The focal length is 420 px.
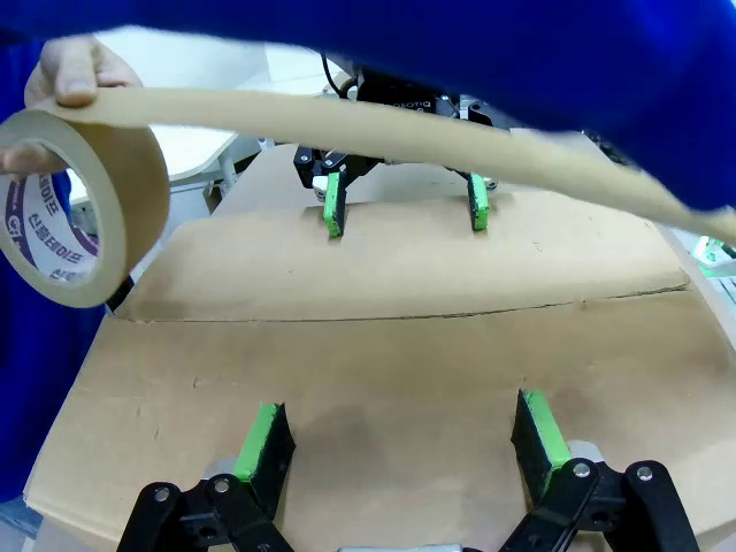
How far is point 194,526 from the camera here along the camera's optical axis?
8.6cm

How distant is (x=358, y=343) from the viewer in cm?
18.3

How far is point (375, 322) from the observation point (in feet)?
0.69

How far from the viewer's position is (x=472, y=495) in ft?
0.39

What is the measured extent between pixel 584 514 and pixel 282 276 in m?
0.21

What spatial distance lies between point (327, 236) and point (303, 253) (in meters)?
0.02

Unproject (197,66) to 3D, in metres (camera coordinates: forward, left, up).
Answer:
(1.881, 0.904, 1.144)

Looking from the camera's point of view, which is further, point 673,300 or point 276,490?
point 673,300

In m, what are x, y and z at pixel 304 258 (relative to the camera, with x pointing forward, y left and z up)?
(0.260, 0.040, 0.015)

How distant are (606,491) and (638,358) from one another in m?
0.10

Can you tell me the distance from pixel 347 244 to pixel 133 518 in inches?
8.28

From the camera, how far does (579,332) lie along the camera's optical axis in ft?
0.59

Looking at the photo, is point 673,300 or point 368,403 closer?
point 368,403

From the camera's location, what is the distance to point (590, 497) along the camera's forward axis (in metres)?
0.08

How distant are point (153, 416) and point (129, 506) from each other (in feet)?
0.15

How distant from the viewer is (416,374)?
0.16 metres

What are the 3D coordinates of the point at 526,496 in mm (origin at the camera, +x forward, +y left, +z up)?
(115, -50, -68)

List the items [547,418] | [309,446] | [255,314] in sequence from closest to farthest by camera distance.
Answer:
[547,418] < [309,446] < [255,314]

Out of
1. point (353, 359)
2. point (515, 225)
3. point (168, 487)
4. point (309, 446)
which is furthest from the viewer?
point (515, 225)

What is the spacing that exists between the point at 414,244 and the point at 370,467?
0.508 feet

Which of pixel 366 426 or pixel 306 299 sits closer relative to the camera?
pixel 366 426

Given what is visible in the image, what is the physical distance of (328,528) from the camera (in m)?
0.12

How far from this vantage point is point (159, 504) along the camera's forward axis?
83 mm
